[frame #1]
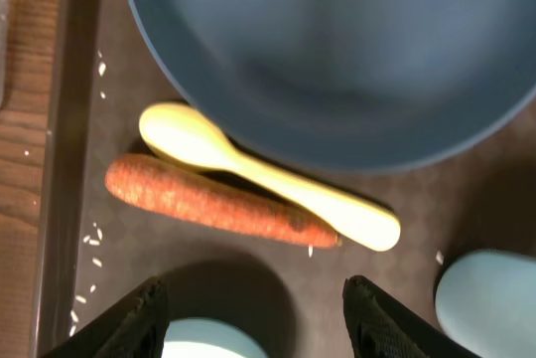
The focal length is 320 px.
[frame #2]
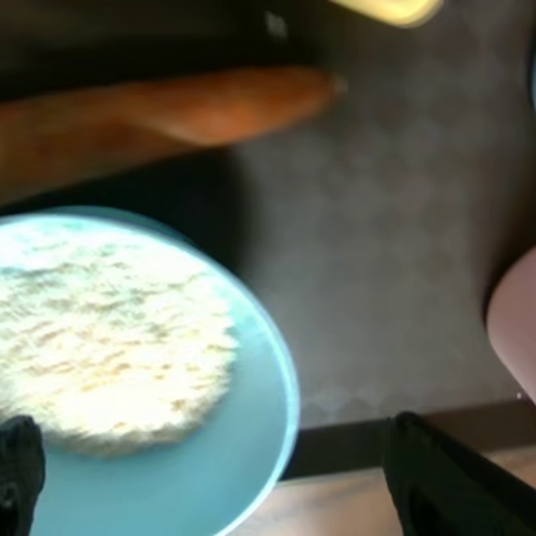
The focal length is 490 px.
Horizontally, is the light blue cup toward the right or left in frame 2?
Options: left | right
left
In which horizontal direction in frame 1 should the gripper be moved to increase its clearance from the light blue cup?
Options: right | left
left
